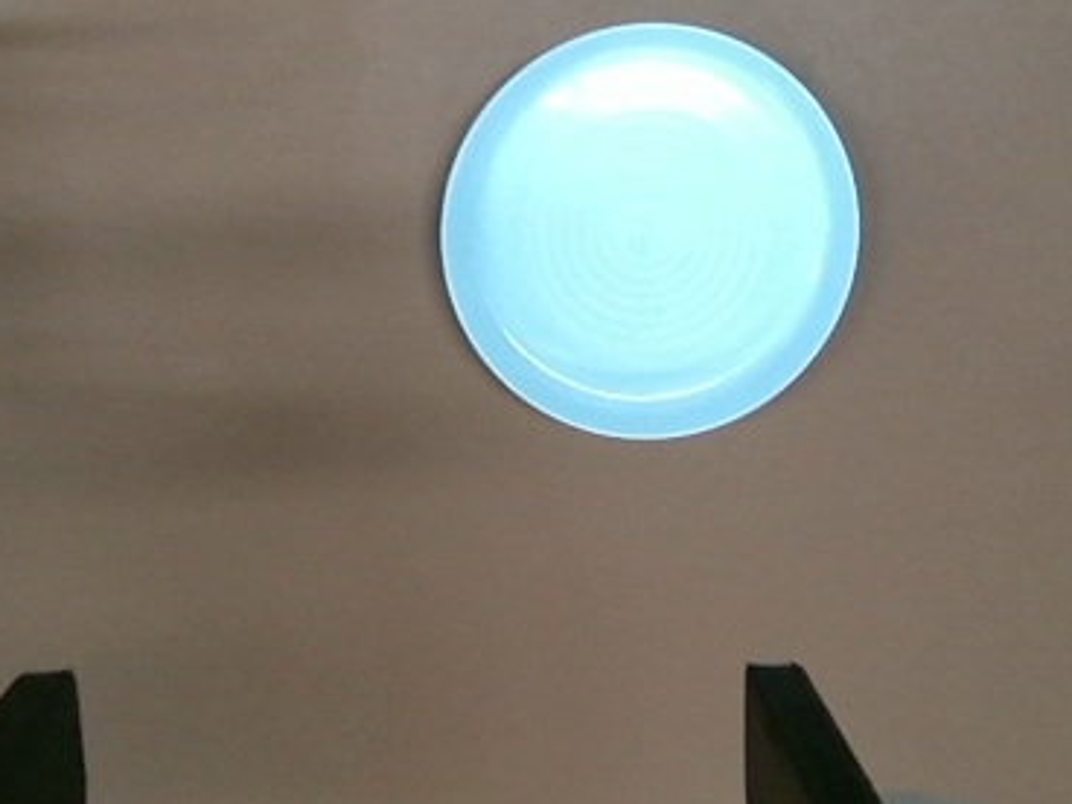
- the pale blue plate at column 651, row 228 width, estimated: 18.9 cm.
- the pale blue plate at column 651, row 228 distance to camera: 51.0 cm.
